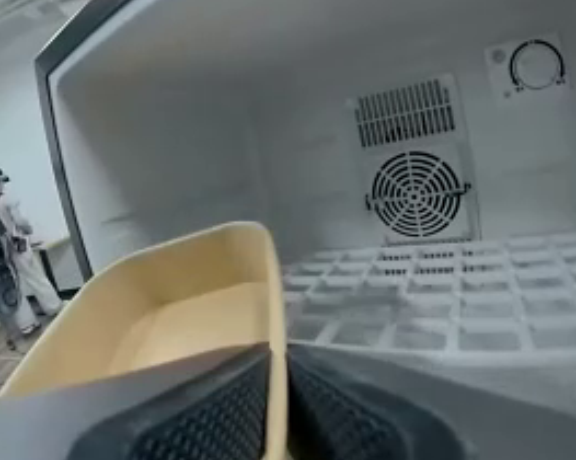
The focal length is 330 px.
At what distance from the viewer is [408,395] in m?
0.081

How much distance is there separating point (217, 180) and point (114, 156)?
0.113 meters

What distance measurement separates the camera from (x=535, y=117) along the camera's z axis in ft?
0.751

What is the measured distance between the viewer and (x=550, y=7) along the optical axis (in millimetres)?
175

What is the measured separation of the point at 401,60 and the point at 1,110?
4417mm

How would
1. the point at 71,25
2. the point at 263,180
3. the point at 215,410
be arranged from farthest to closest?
the point at 263,180 → the point at 71,25 → the point at 215,410

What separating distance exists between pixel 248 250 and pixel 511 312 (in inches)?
5.86

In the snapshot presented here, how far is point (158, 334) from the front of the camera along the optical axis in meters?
0.169

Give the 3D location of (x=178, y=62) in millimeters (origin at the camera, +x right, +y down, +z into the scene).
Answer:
(-75, -112, 200)

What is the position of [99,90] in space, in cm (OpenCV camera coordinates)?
(-13.6, -9.7, 20.4)

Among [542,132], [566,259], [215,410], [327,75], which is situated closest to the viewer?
[215,410]

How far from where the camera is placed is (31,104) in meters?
3.072

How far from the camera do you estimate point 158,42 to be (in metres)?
0.167

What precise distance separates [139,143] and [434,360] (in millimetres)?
250

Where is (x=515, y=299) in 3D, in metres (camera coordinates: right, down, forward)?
(0.134, 0.044, 0.174)

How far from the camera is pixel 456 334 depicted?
0.162 meters

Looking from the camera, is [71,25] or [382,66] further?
[382,66]

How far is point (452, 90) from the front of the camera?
25.6cm

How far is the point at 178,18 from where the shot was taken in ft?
0.479

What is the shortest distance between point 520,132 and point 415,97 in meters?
0.098

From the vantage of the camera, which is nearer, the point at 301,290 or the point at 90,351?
the point at 90,351

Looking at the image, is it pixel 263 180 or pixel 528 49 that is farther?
pixel 263 180

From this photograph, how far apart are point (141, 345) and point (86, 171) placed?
13.1 cm
